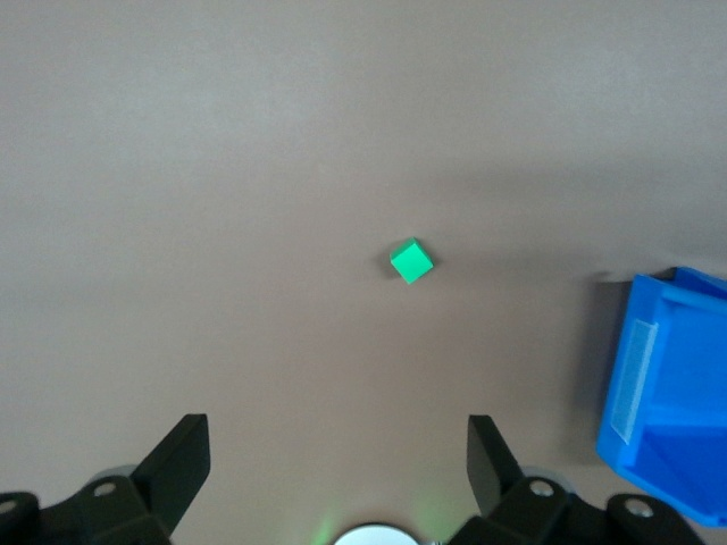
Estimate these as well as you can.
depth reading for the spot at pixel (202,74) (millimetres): 476
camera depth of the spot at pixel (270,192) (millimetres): 510
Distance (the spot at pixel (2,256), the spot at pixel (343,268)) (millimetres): 425
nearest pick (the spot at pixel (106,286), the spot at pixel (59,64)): spot at pixel (59,64)
